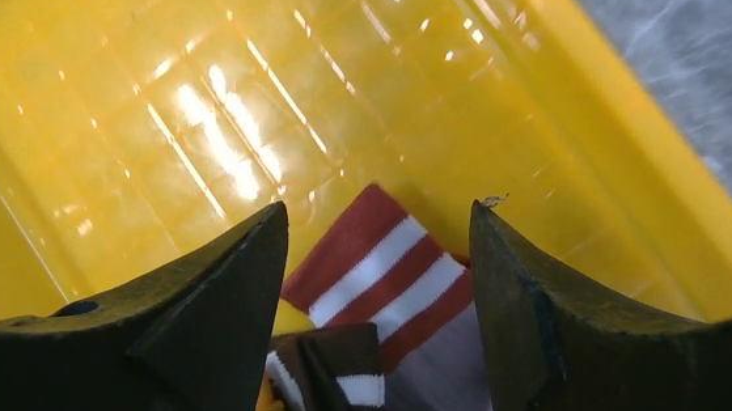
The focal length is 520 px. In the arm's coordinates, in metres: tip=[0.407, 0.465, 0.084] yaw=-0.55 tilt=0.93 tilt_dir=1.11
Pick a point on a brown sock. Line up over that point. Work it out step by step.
Brown sock: pixel (345, 384)
Going straight down, the gripper lands at: (394, 206)
Error right in the image ≈ -0.017 m
Error up in the image ≈ -0.064 m
Image right, in the arm's axes = (cos(yaw), sin(yaw)) = (cos(-0.55), sin(-0.55)) = (0.853, -0.523)
Image up, in the arm's axes = (-sin(yaw), cos(yaw)) = (0.523, 0.853)
Move = error right × image right + error up × image up = -0.017 × (0.853, -0.523) + (-0.064) × (0.523, 0.853) = (-0.048, -0.046) m
Goal = tip + move = (0.407, 0.465) + (-0.048, -0.046) = (0.359, 0.419) m
Distance to move = √((-0.048)² + (-0.046)²) = 0.066 m
Lined up already (within 0.02 m)? 0.066 ≥ 0.02, so no
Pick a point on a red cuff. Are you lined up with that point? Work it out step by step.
Red cuff: pixel (381, 270)
Going straight down, the gripper lands at: (394, 206)
Error right in the image ≈ -0.004 m
Error up in the image ≈ -0.024 m
Image right, in the arm's axes = (cos(yaw), sin(yaw)) = (cos(-0.55), sin(-0.55)) = (0.853, -0.523)
Image up, in the arm's axes = (-sin(yaw), cos(yaw)) = (0.523, 0.853)
Move = error right × image right + error up × image up = -0.004 × (0.853, -0.523) + (-0.024) × (0.523, 0.853) = (-0.016, -0.018) m
Goal = tip + move = (0.407, 0.465) + (-0.016, -0.018) = (0.391, 0.447) m
Distance to move = √((-0.016)² + (-0.018)²) = 0.024 m
Lined up (within 0.02 m)? 0.024 ≥ 0.02, so no
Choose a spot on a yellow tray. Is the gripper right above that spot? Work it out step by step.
Yellow tray: pixel (161, 76)
Going straight down, the gripper lands at: (394, 206)
Error right in the image ≈ -0.105 m
Error up in the image ≈ 0.055 m
Image right, in the arm's axes = (cos(yaw), sin(yaw)) = (cos(-0.55), sin(-0.55)) = (0.853, -0.523)
Image up, in the arm's axes = (-sin(yaw), cos(yaw)) = (0.523, 0.853)
Move = error right × image right + error up × image up = -0.105 × (0.853, -0.523) + 0.055 × (0.523, 0.853) = (-0.061, 0.102) m
Goal = tip + move = (0.407, 0.465) + (-0.061, 0.102) = (0.346, 0.567) m
Distance to move = √((-0.061)² + 0.102²) = 0.119 m
Lined up (within 0.02 m)? 0.119 ≥ 0.02, so no
